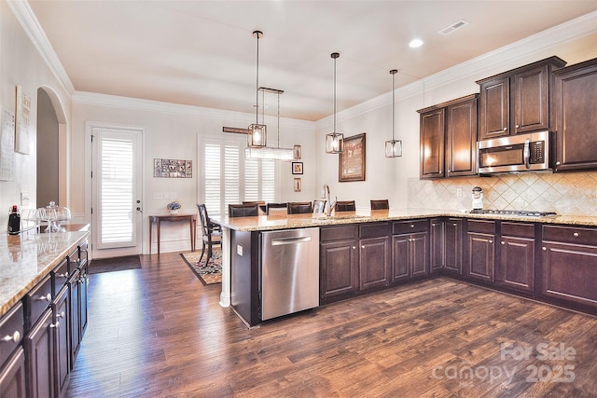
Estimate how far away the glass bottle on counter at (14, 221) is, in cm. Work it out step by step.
Edges: (14, 204), (13, 234)
True span: about 23.5 cm
Span in the image = sqrt((14 - 13)^2 + (234 - 204)^2) = 30 px
Focal length: about 300 px
Depth = focal length * true span / span in the image = 300 * 23.5 / 30 = 235.0 cm
